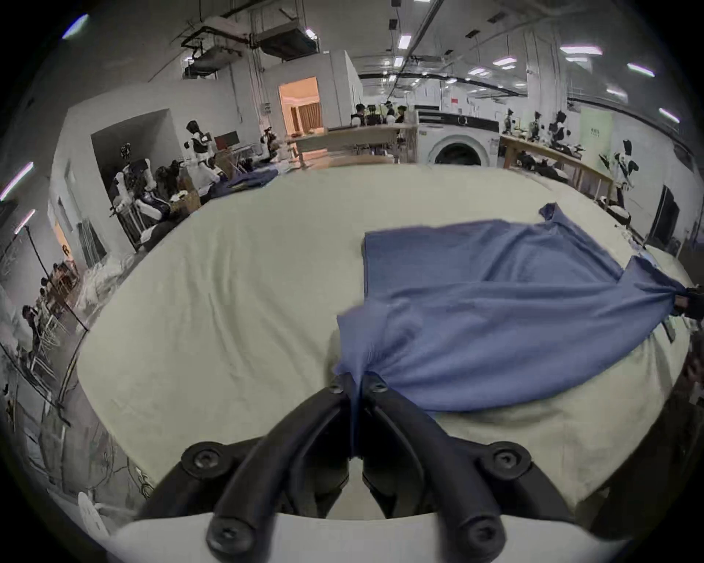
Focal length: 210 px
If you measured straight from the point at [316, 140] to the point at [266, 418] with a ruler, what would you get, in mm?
1544
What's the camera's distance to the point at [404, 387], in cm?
13.5
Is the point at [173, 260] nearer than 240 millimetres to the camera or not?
No.
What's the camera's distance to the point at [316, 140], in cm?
122.0
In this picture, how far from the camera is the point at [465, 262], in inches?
10.4
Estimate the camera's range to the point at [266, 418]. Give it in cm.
15.9
